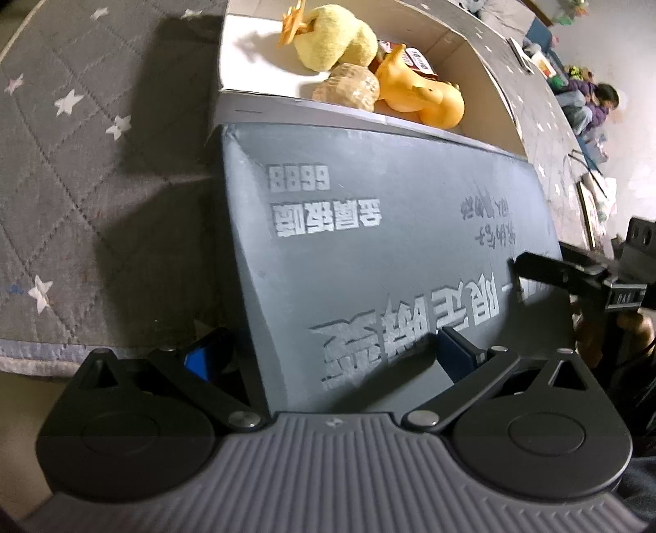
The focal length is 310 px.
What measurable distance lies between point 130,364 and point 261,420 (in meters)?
0.051

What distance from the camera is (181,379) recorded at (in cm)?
7.2

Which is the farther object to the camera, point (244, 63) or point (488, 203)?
point (244, 63)

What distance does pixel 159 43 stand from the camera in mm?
184

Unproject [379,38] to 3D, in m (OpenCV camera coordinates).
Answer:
(0.052, -0.250, 0.282)

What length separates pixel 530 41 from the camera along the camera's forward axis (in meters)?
1.845

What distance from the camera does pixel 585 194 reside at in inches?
19.87

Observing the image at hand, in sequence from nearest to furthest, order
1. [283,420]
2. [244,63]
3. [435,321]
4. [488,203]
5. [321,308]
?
[283,420] < [321,308] < [435,321] < [488,203] < [244,63]

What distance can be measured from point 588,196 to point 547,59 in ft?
9.079

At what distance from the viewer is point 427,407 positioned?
0.210ft

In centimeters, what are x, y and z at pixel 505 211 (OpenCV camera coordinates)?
(12.4, -3.3, 19.4)

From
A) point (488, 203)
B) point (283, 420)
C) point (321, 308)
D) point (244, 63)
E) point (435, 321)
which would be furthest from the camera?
point (244, 63)

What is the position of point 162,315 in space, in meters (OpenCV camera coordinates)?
(-0.098, 0.033, 0.154)

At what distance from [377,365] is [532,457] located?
0.091 metres

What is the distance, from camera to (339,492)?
4.0 cm

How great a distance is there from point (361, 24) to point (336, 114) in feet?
0.467

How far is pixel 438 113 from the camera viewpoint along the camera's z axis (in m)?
0.252

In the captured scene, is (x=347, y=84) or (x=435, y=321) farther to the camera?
(x=347, y=84)

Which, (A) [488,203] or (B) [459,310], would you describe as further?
(A) [488,203]

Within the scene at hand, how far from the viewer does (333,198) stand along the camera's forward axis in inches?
5.13

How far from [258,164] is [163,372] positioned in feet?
0.276

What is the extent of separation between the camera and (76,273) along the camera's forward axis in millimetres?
133

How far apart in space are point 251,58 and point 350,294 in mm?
219
